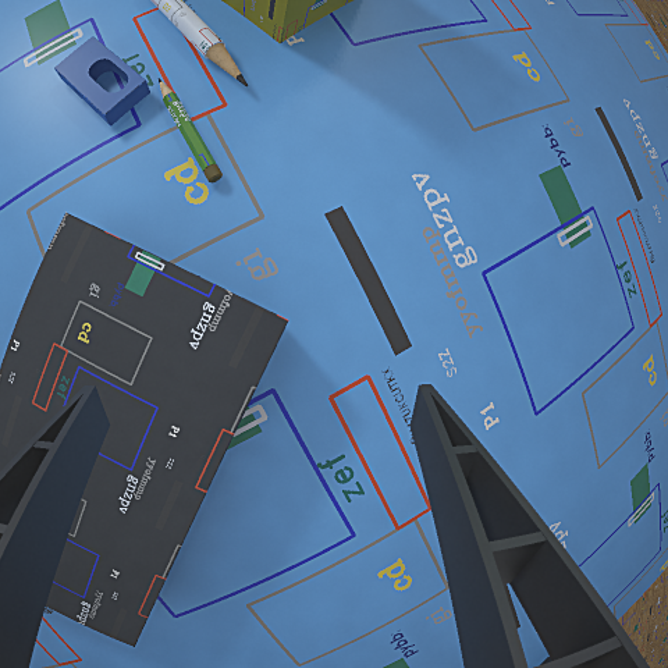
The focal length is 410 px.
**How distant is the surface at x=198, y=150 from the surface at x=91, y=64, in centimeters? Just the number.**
10

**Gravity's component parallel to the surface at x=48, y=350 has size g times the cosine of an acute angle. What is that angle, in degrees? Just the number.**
90

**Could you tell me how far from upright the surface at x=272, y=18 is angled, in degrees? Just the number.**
0

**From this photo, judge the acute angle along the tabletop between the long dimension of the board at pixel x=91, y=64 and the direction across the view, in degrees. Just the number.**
45

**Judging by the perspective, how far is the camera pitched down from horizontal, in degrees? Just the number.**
77

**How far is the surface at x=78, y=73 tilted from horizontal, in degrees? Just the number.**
0

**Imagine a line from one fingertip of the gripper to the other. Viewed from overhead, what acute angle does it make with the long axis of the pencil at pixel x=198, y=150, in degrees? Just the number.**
61

